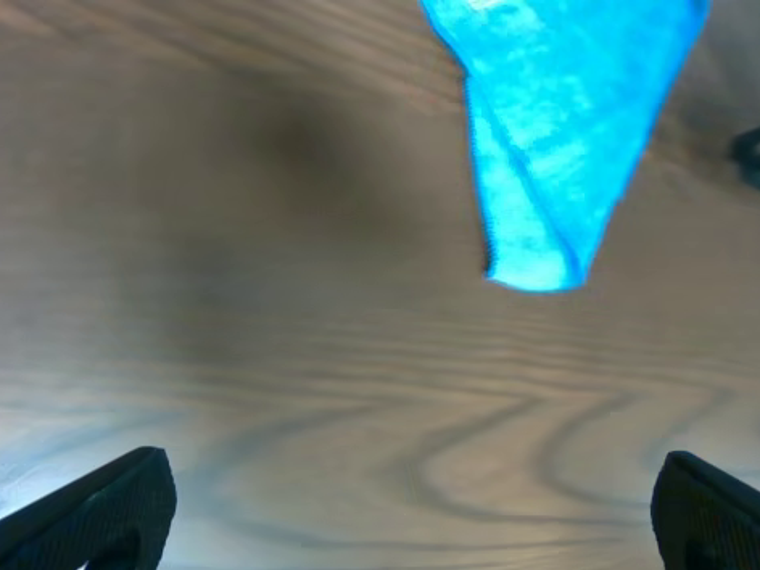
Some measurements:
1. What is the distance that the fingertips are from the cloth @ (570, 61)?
Roughly 14.9 in.
